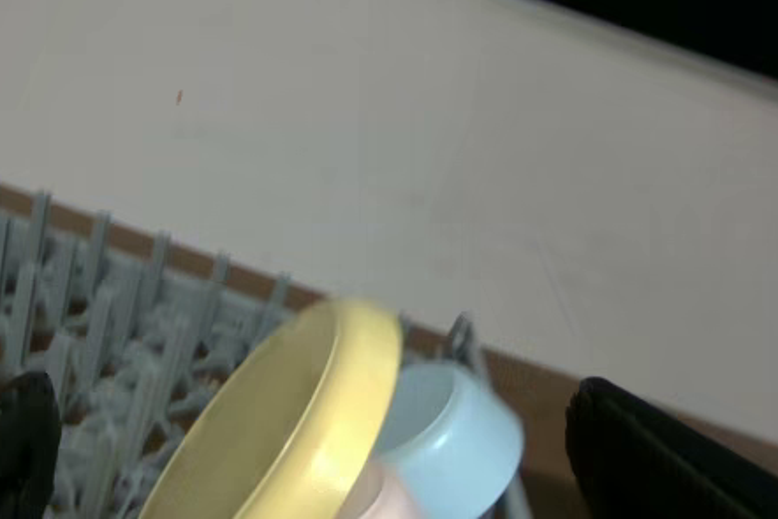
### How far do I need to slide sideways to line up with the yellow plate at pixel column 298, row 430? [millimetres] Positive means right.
-6

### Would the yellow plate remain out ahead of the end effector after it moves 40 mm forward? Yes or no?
yes

